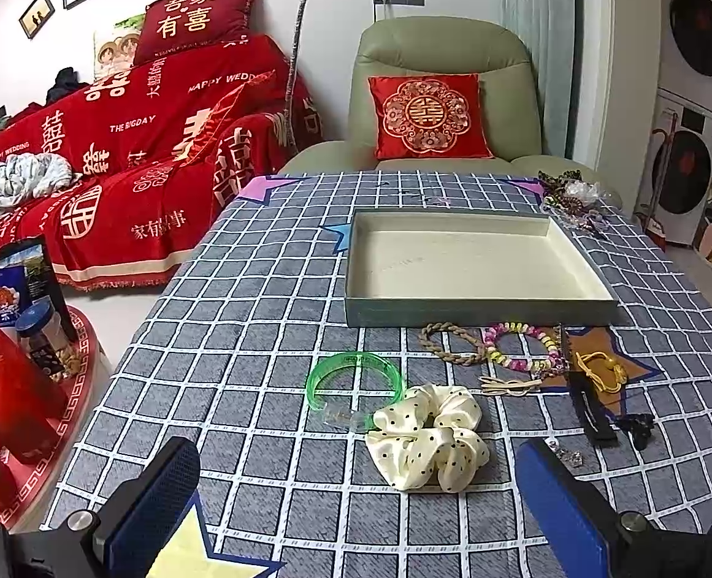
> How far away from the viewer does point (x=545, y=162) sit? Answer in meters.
Approximately 1.121 m
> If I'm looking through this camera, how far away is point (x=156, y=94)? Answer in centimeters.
Approximately 151.7 cm
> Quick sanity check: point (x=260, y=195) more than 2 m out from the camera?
No
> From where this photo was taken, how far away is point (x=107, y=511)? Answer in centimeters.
Approximately 5.9 cm
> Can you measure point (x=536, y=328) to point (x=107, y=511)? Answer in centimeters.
Approximately 36.5 cm
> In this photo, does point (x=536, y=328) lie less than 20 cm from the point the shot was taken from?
No
